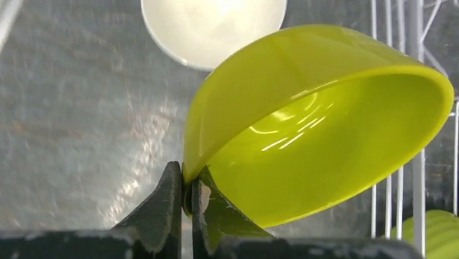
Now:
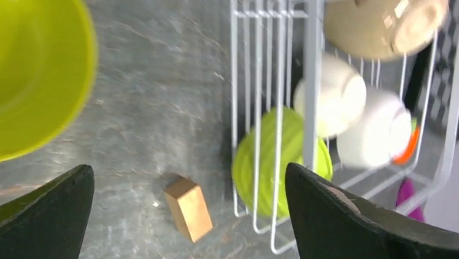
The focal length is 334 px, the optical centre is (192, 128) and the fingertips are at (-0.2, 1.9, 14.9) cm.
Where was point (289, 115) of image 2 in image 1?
[448, 221]
